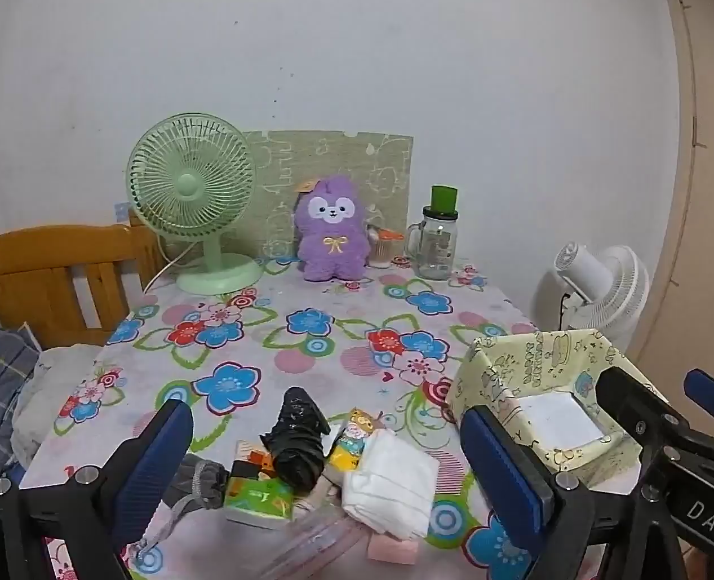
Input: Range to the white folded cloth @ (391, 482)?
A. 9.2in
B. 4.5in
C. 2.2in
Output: A
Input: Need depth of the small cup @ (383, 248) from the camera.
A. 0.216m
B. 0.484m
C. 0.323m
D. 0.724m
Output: D
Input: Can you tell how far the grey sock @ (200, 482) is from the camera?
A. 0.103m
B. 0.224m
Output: B
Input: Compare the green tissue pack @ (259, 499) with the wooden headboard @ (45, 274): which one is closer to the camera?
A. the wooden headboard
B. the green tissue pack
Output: B
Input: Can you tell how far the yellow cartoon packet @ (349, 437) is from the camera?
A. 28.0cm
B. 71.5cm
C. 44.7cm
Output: A
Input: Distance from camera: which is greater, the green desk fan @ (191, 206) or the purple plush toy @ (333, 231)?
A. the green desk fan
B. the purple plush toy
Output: B
